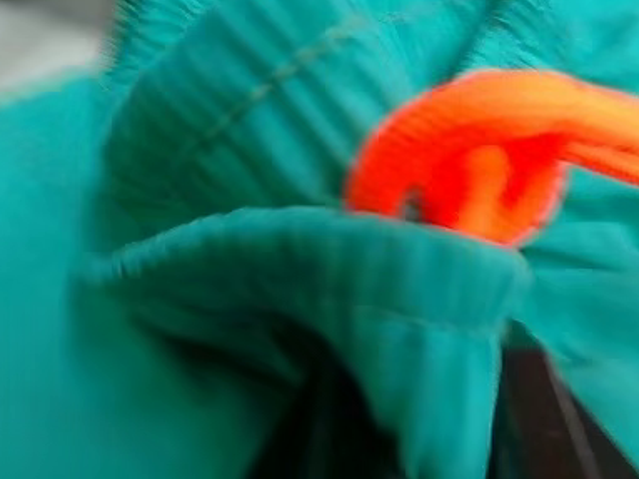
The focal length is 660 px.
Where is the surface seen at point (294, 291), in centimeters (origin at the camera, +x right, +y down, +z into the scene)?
(-0.2, 0.5, 6.6)

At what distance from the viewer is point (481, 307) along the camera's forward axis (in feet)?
0.195

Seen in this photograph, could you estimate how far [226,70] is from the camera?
0.255ft

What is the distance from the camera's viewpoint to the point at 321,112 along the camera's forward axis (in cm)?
7.5

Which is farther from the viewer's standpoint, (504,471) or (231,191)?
(231,191)

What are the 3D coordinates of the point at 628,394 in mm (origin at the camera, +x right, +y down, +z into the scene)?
(45, 23, 91)

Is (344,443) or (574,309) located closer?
(344,443)

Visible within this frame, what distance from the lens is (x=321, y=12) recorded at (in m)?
0.076

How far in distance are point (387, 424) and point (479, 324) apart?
1.3cm

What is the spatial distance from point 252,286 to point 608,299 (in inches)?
2.46

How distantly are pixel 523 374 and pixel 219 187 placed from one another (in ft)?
0.140

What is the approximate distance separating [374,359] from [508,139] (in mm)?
26

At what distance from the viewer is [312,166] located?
0.075 meters

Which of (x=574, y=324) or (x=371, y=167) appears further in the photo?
(x=574, y=324)

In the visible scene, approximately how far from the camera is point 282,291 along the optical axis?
0.067 m

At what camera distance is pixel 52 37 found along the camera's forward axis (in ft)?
0.602

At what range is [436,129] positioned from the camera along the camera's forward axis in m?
0.066

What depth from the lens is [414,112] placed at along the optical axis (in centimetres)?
6.7

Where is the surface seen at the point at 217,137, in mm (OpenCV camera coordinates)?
(-12, -12, 80)
